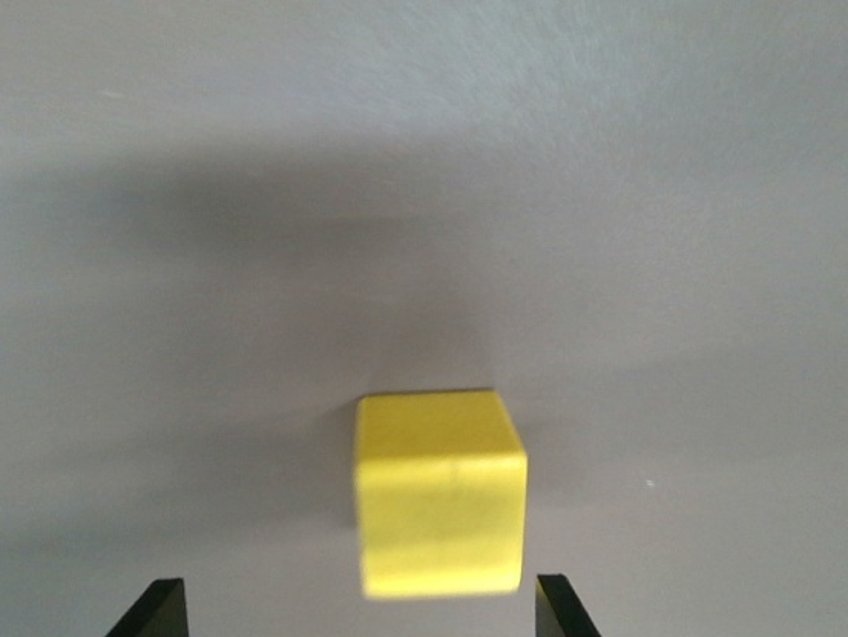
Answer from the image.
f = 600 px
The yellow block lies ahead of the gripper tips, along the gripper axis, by 19 mm.
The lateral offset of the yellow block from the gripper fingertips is 23 mm to the right.
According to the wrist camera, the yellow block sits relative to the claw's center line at 26 mm up.
